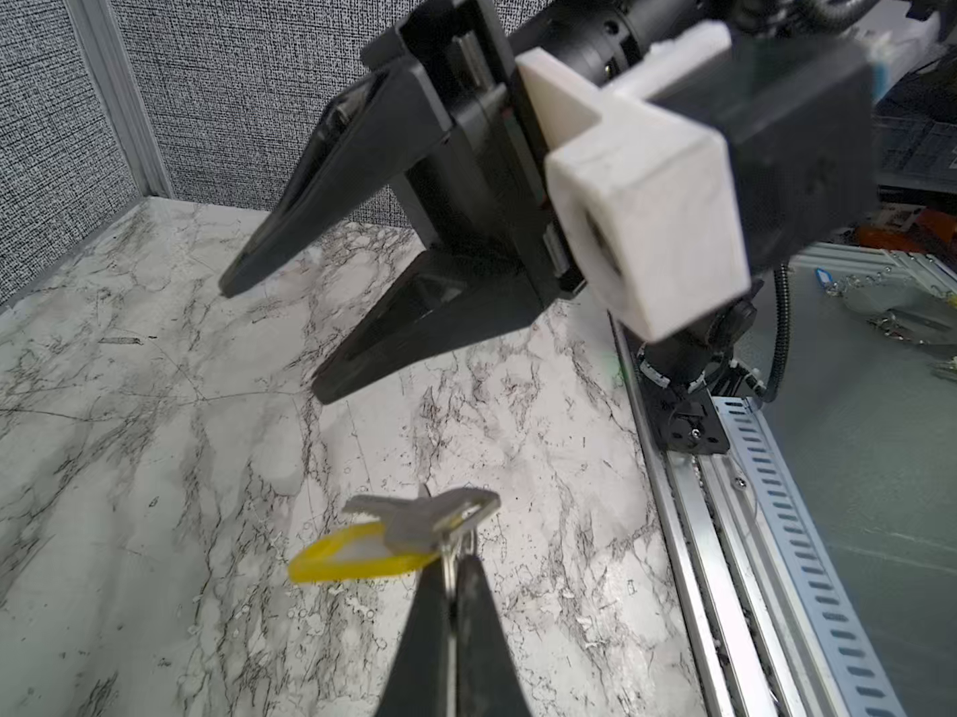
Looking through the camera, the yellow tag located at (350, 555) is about 104 millimeters away.
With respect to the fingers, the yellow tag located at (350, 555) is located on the left.
